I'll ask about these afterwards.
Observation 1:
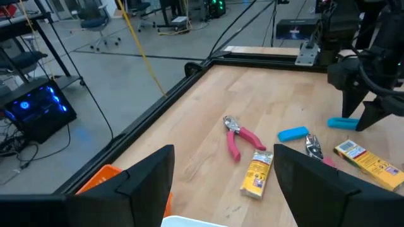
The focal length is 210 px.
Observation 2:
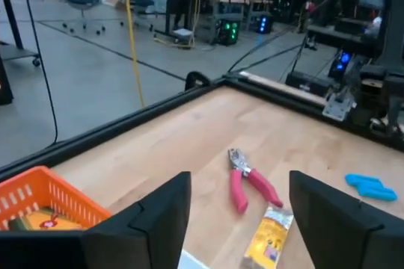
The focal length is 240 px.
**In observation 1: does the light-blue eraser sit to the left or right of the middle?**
Right.

